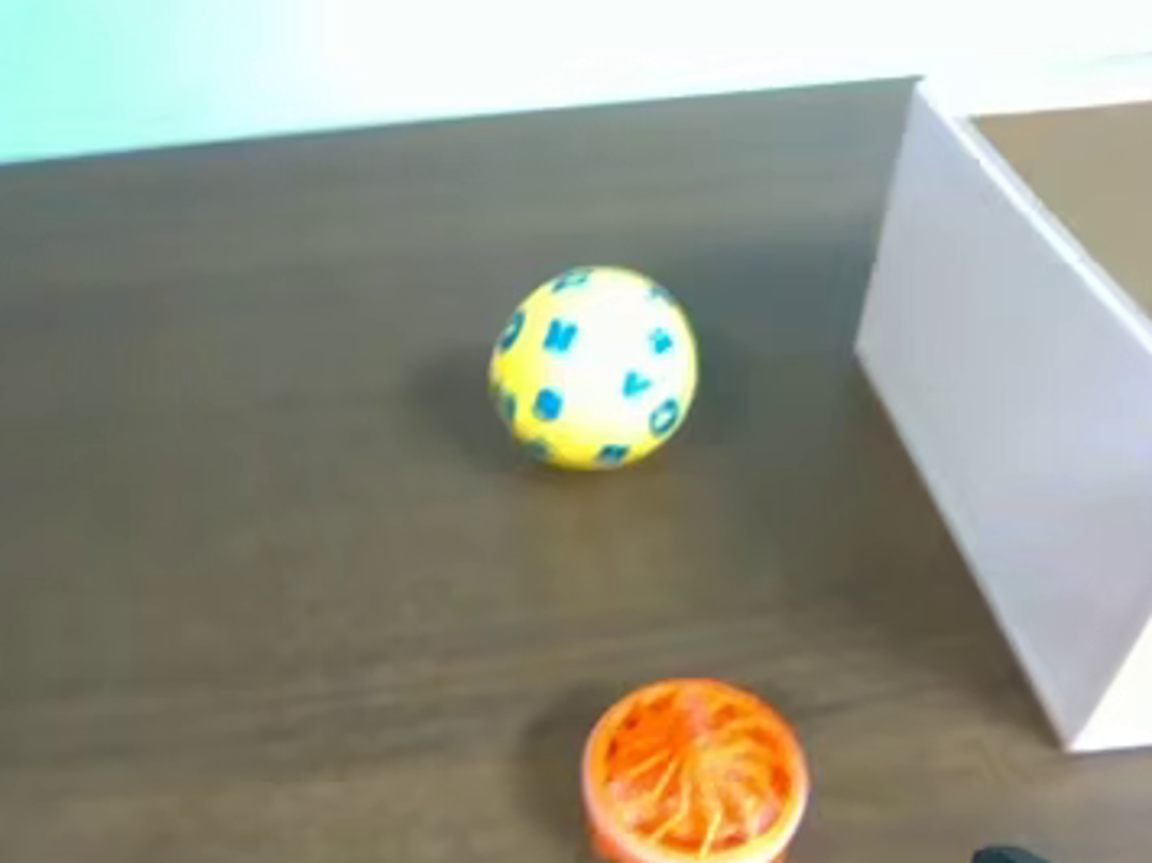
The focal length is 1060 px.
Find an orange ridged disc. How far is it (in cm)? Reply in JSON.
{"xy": [696, 764], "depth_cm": 24.7}
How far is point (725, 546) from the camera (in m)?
0.335
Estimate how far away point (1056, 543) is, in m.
0.272
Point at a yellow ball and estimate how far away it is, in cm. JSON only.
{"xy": [595, 361], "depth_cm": 32.1}
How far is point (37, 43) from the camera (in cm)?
55.6
